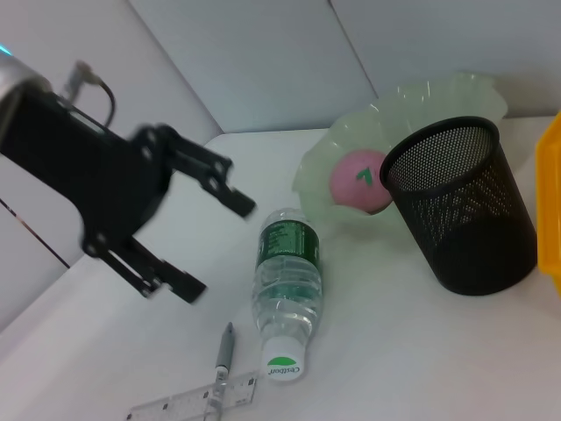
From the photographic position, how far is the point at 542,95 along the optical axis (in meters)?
0.499

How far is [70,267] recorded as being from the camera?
2.856ft

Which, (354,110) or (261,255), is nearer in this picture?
(261,255)

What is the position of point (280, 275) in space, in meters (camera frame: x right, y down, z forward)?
(-0.005, 0.054, 0.445)

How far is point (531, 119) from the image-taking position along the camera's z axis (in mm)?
518

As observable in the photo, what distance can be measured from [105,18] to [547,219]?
0.786m

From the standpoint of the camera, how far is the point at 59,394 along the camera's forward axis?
591 millimetres

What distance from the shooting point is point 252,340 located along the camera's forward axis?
48.3cm

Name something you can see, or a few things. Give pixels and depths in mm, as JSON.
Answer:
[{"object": "plate", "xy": [411, 110], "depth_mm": 582}]

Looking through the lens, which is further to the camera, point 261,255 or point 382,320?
point 261,255

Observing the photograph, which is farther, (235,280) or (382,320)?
(235,280)

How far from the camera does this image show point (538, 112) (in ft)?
1.688

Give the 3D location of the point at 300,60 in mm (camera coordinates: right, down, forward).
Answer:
(18, -202, 710)

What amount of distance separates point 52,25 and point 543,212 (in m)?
0.781

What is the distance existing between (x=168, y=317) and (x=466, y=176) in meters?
0.383

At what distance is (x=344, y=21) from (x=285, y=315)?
363 mm

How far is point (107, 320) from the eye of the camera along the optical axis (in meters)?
0.664

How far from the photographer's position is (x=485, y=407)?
0.320 meters
